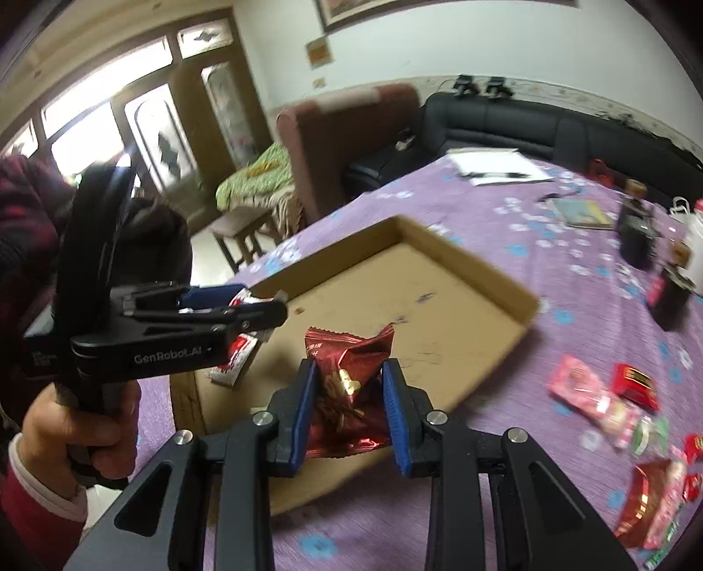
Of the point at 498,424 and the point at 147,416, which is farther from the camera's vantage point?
the point at 147,416

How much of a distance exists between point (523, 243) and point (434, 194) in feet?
0.592

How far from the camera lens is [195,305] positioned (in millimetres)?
189

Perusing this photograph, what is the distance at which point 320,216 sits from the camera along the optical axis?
143.3 cm

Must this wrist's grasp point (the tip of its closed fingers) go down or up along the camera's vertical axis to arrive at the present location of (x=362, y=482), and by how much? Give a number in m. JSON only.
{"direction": "down", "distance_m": 0.091}

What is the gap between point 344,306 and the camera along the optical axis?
0.899ft

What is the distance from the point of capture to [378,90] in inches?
48.94

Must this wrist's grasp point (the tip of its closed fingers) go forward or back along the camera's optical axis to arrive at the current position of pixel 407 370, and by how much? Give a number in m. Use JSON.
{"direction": "forward", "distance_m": 0.079}

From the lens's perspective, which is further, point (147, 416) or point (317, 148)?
point (317, 148)

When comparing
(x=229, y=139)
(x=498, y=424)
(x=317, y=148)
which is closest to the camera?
(x=498, y=424)

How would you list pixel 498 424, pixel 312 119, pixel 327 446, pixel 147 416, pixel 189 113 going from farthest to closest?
pixel 189 113 → pixel 312 119 → pixel 147 416 → pixel 498 424 → pixel 327 446

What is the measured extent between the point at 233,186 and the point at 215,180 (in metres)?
0.902

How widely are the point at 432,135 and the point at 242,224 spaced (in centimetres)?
117.1

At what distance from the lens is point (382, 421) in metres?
0.107

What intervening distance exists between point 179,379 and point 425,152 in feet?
5.214

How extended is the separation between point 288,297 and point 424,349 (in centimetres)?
15.9

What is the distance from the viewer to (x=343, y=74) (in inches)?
66.86

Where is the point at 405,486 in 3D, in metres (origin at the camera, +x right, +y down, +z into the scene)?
(0.038, 0.128, 0.145)

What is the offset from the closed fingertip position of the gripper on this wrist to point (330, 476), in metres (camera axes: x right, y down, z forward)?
(-0.015, 0.090, 0.029)

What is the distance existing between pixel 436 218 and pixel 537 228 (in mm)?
153

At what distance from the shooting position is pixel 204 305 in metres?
0.194

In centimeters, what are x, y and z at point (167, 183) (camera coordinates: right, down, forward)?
(-195.7, -120.3, 224.1)

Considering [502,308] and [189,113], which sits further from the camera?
[189,113]

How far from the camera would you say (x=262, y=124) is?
2714mm

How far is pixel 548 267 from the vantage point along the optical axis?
249mm

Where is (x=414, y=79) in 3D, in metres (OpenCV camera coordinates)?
(0.447, -1.479, 1.369)

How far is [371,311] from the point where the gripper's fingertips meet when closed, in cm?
13.5
